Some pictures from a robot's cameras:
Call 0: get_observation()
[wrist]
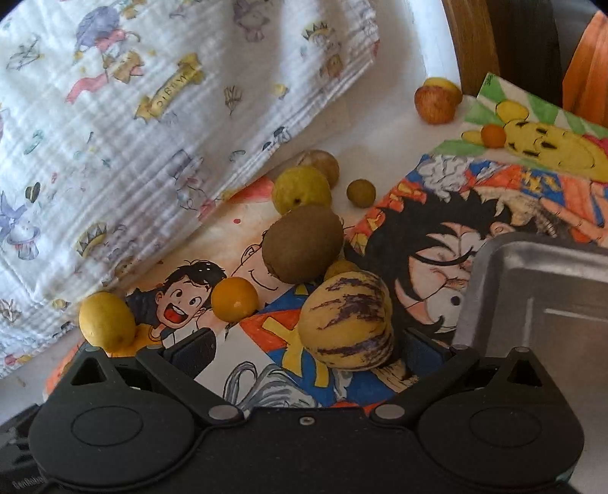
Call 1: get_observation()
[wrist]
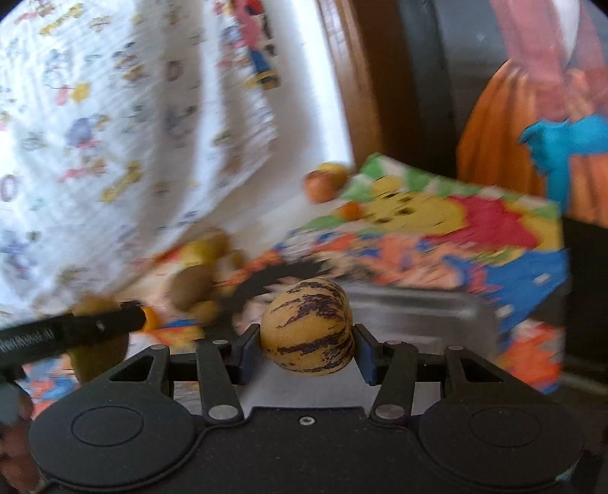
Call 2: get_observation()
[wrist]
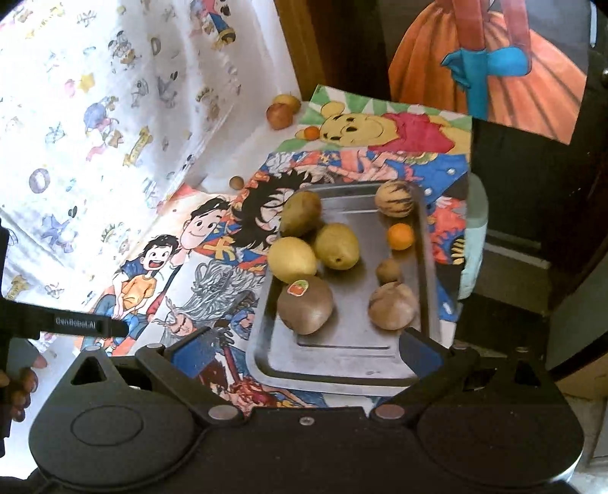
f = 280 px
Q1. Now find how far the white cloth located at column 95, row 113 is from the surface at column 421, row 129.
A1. I get 0.581 m.

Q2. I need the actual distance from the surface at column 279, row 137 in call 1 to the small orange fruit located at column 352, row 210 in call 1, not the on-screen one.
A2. They're about 0.221 m apart.

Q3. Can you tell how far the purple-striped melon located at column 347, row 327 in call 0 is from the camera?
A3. Roughly 0.127 m from the viewpoint.

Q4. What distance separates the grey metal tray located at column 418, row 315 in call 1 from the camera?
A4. Its depth is about 0.239 m.

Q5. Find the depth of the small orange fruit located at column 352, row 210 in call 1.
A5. Close to 0.431 m.

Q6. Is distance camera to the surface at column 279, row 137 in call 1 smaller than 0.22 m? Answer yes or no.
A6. no

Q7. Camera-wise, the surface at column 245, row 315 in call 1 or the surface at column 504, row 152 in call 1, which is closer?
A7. I'd say the surface at column 245, row 315 in call 1.

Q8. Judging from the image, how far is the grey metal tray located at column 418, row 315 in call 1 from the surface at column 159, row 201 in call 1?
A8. They're about 0.363 m apart.

